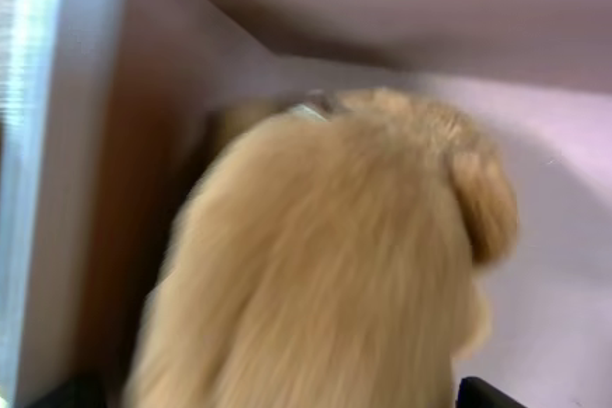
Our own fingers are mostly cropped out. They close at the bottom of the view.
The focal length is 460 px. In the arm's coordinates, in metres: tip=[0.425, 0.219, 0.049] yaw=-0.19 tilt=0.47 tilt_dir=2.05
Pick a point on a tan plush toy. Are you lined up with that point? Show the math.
Tan plush toy: at (315, 307)
Going straight down, the gripper lands at: (287, 393)
Offset right in the picture ≈ 0.011 m
Offset up in the picture ≈ 0.023 m
Picture right, in the arm's axes = (cos(yaw), sin(yaw)) = (cos(-0.19), sin(-0.19)) = (0.982, -0.189)
Picture up, in the arm's axes = (-sin(yaw), cos(yaw)) = (0.189, 0.982)
Move = offset right × picture right + offset up × picture up = 0.011 × (0.982, -0.189) + 0.023 × (0.189, 0.982) = (0.015, 0.021) m
Target = tip + move = (0.425, 0.219) + (0.015, 0.021) = (0.440, 0.240) m
Length of the move = √(0.015² + 0.021²) = 0.026 m
Lined up (within 0.02 m)? 0.026 ≥ 0.02, so no
